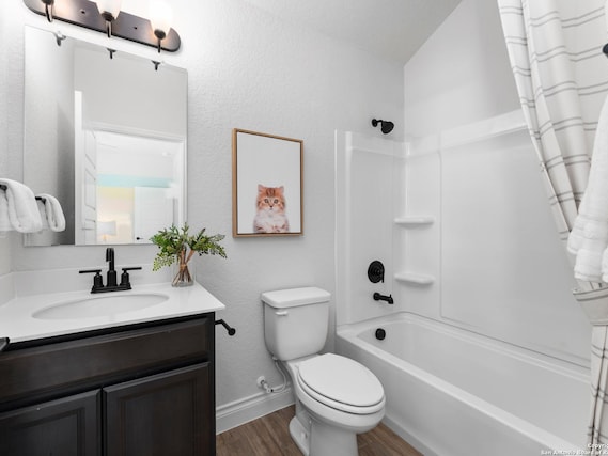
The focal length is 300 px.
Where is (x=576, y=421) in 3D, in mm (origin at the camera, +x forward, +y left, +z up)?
(1509, -1318, -938)

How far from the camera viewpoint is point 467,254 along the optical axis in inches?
79.7

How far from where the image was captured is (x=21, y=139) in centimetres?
121

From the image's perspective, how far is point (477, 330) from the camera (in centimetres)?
198

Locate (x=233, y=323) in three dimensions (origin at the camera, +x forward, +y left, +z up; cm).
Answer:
(171, 41, -55)

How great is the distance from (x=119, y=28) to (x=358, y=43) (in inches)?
60.5

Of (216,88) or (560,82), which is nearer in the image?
(560,82)

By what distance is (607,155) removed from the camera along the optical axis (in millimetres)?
747

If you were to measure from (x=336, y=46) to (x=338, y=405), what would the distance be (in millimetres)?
2169

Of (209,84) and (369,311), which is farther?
(369,311)

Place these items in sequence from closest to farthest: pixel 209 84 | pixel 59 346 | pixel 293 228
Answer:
pixel 59 346
pixel 209 84
pixel 293 228

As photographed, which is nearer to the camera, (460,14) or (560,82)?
(560,82)

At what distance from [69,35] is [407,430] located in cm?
257

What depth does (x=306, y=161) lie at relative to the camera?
198 centimetres

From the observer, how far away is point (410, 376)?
5.16 ft

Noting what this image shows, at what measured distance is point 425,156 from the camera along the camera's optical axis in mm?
2286

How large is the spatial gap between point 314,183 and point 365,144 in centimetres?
51

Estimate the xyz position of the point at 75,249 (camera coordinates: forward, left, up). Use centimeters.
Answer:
(132, 105, -10)

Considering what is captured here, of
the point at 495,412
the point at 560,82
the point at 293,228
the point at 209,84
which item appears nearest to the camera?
the point at 560,82

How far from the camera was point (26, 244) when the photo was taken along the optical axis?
1.21 meters

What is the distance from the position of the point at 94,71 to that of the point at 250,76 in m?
0.79

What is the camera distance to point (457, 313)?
6.79ft

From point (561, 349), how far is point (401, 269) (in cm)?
102
